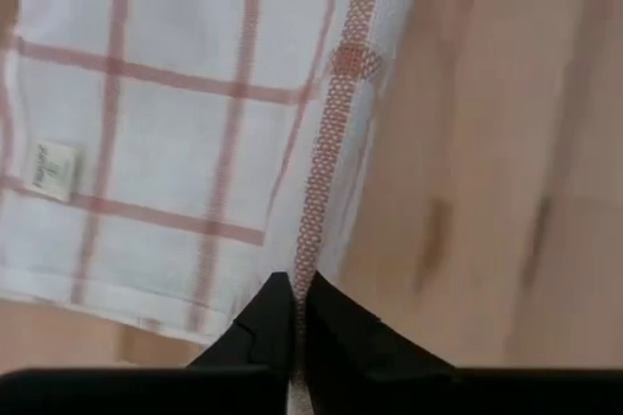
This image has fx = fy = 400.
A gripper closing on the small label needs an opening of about 26 millimetres.
